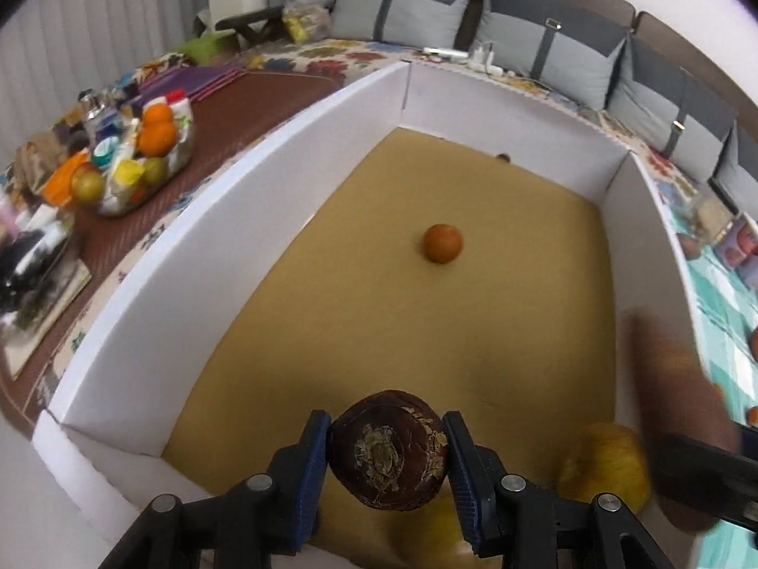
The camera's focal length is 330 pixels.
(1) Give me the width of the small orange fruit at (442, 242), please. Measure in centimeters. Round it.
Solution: It's about 3 centimeters across.
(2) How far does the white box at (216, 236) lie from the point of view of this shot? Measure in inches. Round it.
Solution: Maybe 6 inches.
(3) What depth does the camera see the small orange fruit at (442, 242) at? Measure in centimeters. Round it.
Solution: The small orange fruit at (442, 242) sits about 24 centimeters away.
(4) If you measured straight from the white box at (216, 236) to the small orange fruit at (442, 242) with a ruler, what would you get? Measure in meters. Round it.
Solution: That's roughly 0.16 meters.
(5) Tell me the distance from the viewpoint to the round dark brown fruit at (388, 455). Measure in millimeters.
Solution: Looks like 97 millimeters.
